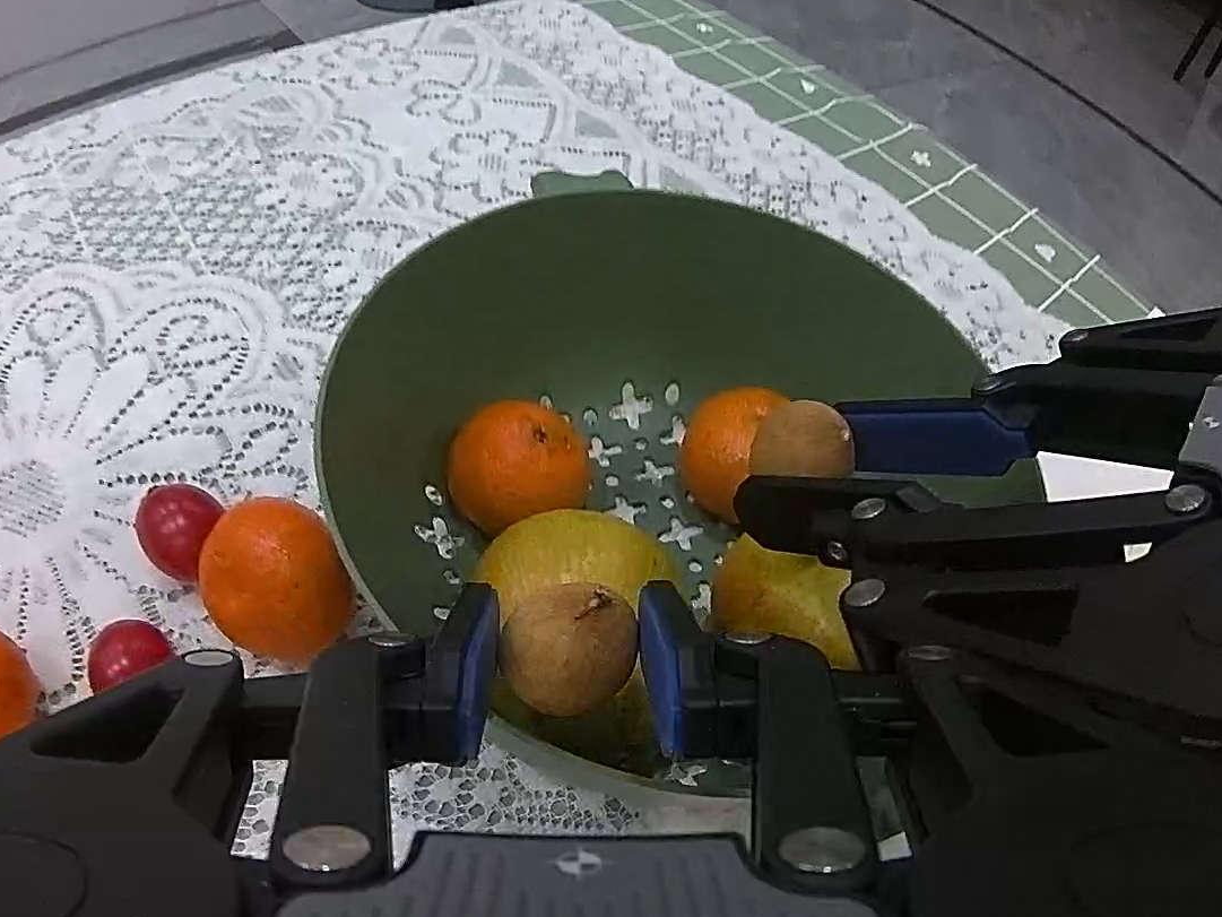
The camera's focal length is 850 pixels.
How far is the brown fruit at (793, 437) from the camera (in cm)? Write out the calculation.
Real span ≈ 2.4 cm
Edges: (755, 436), (852, 441)
Span in the image = √((852 − 755)² + (441 − 436)²) = 97 px
Distance from the camera = focal length × real span / span in the image = 850 × 2.4 / 97 = 21.0 cm
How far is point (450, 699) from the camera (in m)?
0.102
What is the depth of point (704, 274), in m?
0.291
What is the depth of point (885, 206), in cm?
45.2
